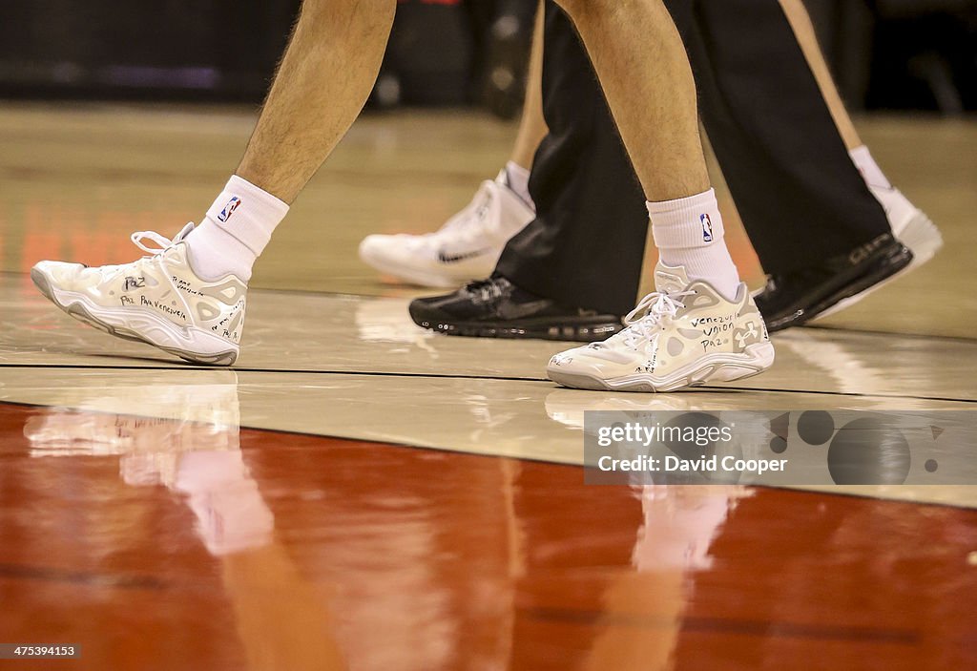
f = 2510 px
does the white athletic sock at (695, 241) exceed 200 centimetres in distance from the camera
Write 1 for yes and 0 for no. 1
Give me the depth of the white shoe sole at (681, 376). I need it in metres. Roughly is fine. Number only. 3.58
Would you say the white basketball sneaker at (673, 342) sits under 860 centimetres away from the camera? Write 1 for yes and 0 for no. 1
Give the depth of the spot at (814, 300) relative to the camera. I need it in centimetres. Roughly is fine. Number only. 423
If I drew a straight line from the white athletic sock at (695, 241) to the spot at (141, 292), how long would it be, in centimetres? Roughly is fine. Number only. 81
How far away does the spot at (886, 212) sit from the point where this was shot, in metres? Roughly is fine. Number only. 4.33
